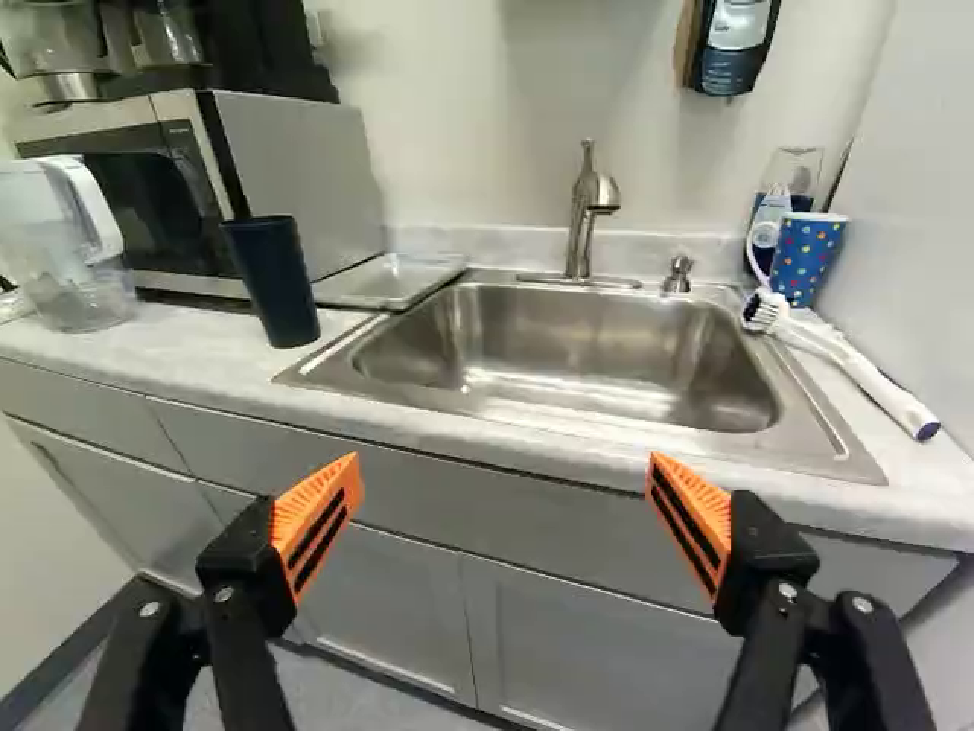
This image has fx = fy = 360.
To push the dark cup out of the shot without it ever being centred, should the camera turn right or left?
right

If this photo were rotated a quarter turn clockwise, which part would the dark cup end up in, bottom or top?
top

